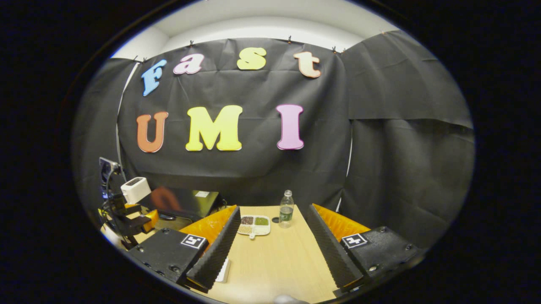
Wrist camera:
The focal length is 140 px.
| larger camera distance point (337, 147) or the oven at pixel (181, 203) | Point (337, 147). |
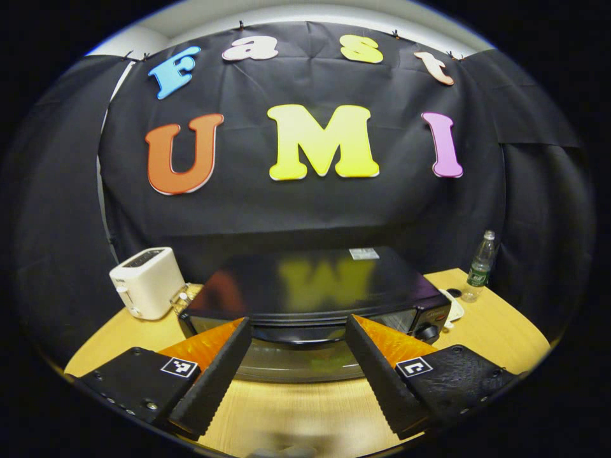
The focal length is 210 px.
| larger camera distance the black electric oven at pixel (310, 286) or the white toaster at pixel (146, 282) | The white toaster. |
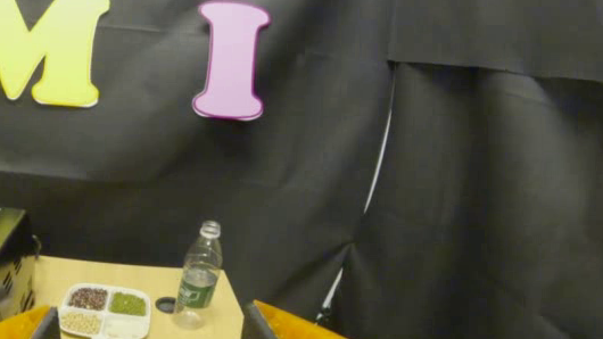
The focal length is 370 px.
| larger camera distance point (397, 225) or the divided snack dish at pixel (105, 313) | Point (397, 225). |
